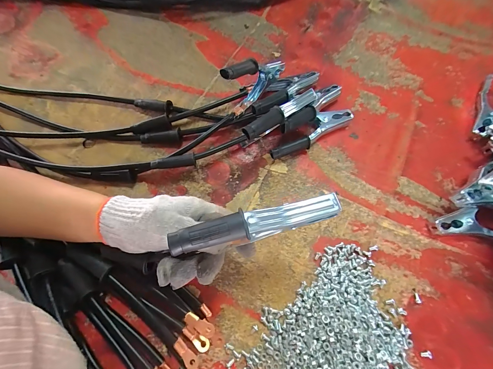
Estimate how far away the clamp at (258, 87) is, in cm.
35.9
